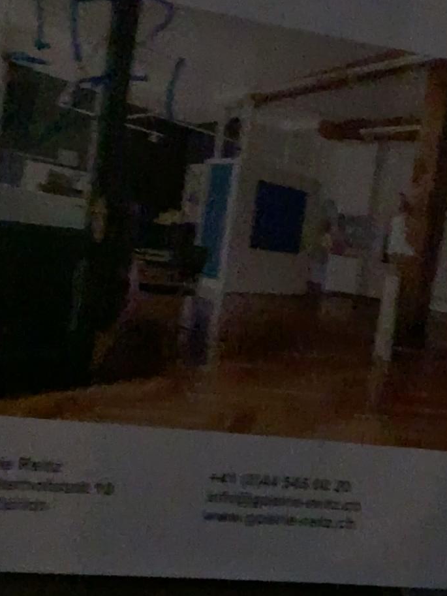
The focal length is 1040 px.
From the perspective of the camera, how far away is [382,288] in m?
3.37

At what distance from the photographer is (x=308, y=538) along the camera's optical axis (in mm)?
3433

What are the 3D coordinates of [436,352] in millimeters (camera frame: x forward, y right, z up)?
(3438, 711, -183)

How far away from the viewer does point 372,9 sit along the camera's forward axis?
327 centimetres

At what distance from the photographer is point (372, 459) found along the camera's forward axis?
3434mm

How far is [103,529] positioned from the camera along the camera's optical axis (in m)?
3.27

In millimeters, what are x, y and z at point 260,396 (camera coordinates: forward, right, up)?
(3337, 118, -316)

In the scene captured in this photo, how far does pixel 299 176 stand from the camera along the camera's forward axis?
327 centimetres

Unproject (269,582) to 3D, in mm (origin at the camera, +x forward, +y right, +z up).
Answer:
(3451, 154, -941)

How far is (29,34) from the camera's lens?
3.04 meters

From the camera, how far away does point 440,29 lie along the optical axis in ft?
10.9

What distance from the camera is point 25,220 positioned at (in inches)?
122

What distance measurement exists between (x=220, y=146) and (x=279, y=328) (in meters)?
0.61
